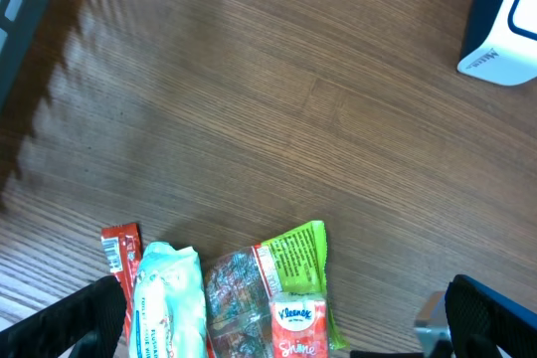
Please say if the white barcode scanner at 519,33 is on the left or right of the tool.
right
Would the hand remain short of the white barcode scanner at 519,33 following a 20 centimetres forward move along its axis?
yes
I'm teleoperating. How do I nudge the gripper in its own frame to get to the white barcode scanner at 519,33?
23.4 centimetres right, then 6.3 centimetres up, then 28.4 centimetres forward
